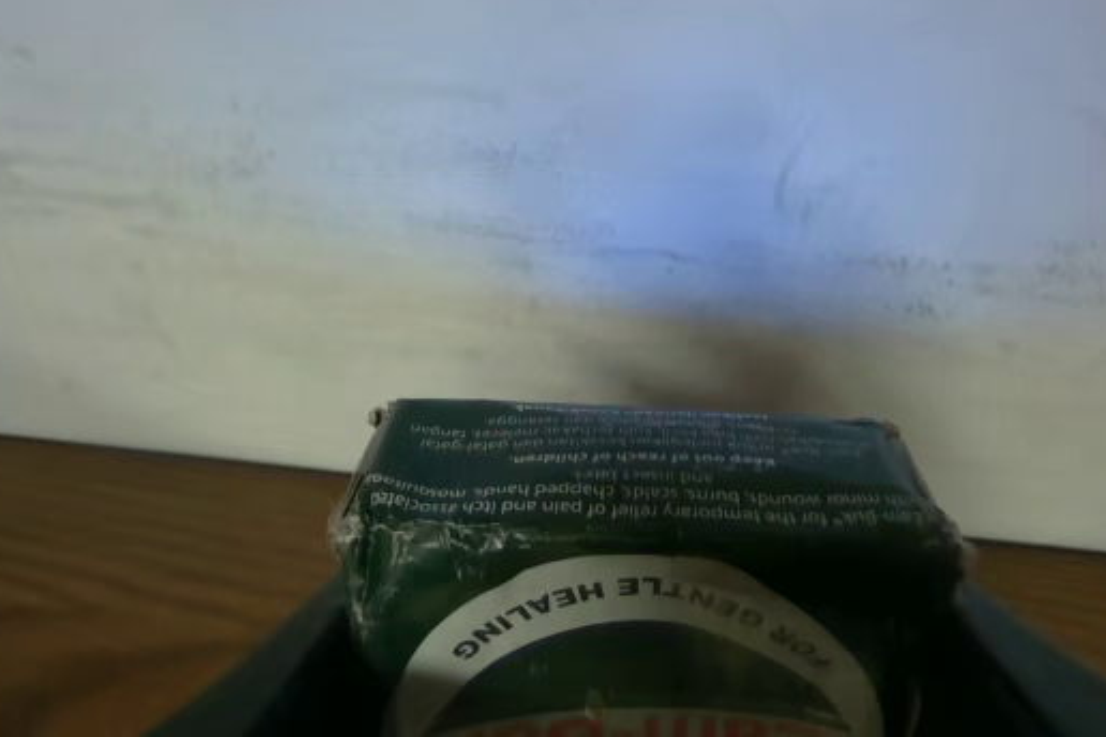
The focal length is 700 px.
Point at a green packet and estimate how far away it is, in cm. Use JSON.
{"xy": [635, 573], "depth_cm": 6.6}
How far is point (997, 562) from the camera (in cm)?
27.6
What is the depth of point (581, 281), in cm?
19.5
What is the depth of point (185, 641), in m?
0.254
